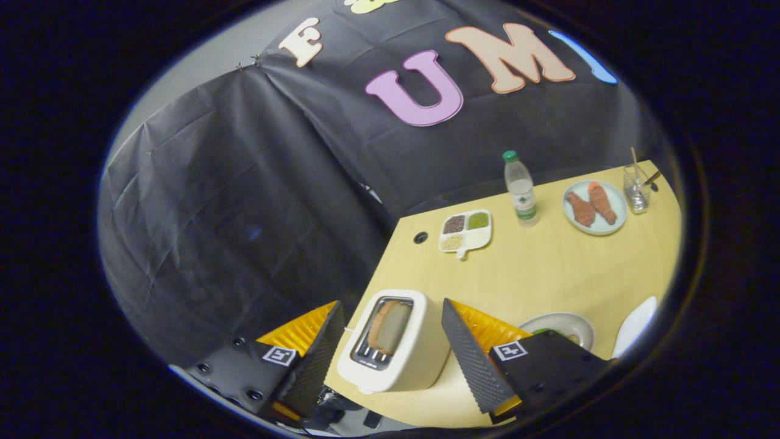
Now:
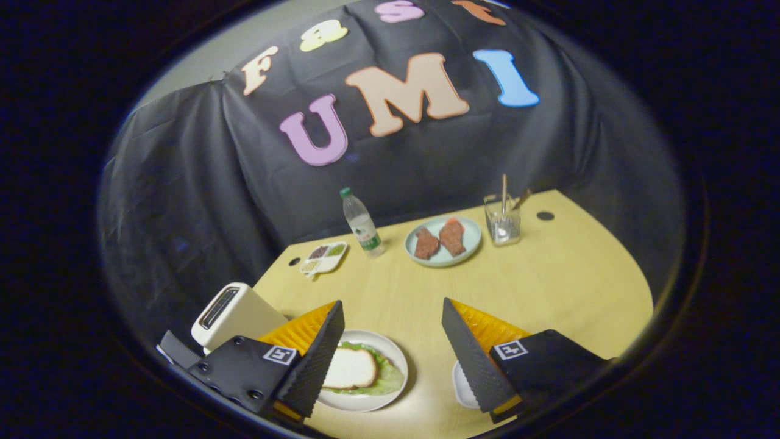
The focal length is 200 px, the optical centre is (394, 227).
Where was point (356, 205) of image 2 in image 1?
[518, 169]
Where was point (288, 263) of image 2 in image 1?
[412, 240]
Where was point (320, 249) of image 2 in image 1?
[455, 221]
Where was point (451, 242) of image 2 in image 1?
[604, 209]
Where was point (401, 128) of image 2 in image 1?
[522, 87]
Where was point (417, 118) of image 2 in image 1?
[536, 79]
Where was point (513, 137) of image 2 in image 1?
[609, 108]
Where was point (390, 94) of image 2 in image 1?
[502, 53]
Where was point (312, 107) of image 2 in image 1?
[407, 64]
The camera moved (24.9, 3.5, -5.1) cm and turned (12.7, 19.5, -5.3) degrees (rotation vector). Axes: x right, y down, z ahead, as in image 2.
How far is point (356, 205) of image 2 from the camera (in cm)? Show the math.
In image 1: (518, 169)
Lens distortion: too large to triangulate
Estimated depth ≈ 51.3 cm
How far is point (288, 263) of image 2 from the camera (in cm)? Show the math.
In image 1: (412, 240)
Lens distortion: too large to triangulate
Estimated depth ≈ 72.6 cm
